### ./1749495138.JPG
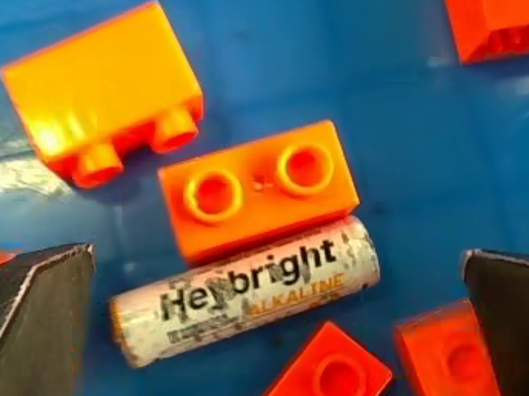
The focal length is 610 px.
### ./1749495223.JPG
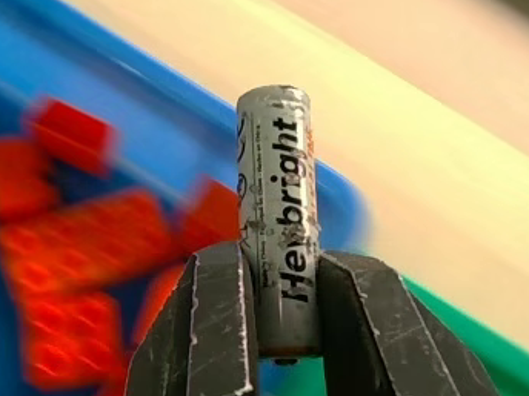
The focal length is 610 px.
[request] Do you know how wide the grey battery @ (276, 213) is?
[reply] 14 mm
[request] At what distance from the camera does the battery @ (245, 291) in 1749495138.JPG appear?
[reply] 109 mm
